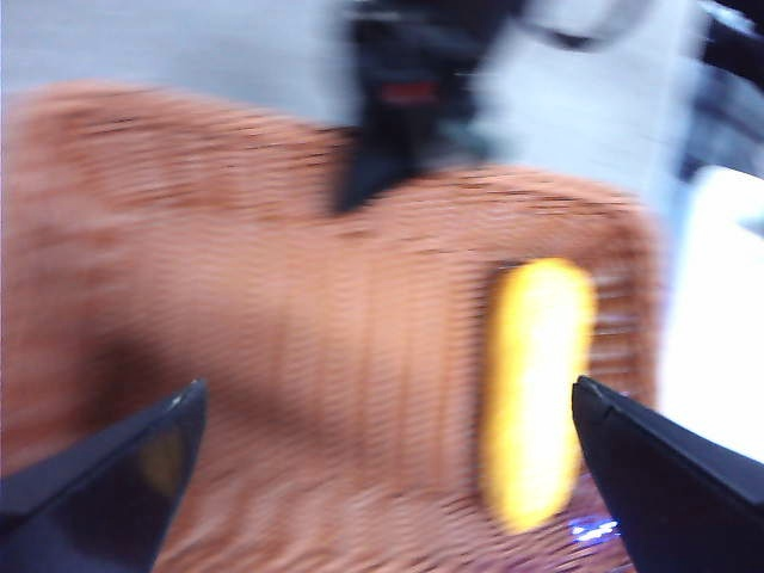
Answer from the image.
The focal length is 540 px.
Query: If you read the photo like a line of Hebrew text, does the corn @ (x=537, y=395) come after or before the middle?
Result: Before.
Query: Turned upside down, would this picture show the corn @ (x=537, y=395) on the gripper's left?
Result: Yes.
